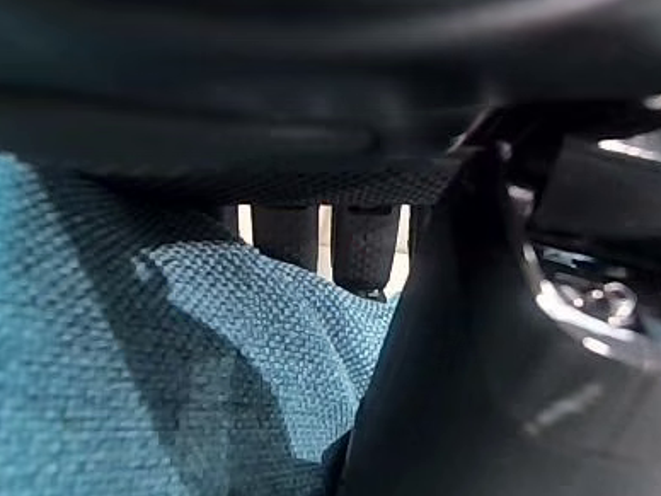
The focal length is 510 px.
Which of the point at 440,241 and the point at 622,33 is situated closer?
the point at 622,33

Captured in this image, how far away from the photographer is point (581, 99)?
0.198 feet

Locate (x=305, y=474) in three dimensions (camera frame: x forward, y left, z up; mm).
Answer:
(89, 4, -39)

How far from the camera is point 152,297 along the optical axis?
8.3 centimetres

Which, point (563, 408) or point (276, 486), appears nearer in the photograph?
point (563, 408)

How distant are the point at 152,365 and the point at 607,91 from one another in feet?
0.241

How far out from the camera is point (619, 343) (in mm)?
59

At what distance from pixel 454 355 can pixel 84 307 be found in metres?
0.054

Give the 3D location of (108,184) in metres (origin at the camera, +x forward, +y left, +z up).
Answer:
(0.077, 0.032, 0.009)

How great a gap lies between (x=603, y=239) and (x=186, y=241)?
0.063 m

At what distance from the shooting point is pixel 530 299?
6.2 centimetres

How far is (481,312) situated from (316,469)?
0.044m

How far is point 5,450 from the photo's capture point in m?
0.066

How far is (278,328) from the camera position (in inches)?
3.73

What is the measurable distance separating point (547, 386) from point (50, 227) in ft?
0.230

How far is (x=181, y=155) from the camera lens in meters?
0.071

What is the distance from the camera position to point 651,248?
0.219ft

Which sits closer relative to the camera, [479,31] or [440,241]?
[479,31]

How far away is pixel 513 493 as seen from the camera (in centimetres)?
6.9

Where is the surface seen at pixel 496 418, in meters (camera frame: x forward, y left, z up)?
(0.067, -0.022, -0.023)
